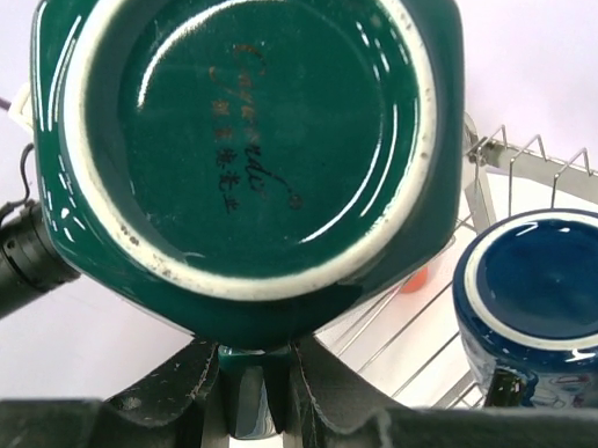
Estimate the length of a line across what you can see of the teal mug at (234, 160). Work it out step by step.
True size ≈ 7.9 cm
Edges: (38, 160), (460, 160)
Size in pixels = 460 - 38 = 422 px
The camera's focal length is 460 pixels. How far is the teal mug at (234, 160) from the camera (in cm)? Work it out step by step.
Depth = focal length * true size / size in pixels = 460 * 7.9 / 422 = 8.6 cm
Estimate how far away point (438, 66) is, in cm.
8.3
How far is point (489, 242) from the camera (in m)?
0.213
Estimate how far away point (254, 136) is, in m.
0.084
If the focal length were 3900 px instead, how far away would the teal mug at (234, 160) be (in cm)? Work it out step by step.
Depth = focal length * true size / size in pixels = 3900 * 7.9 / 422 = 73.0 cm
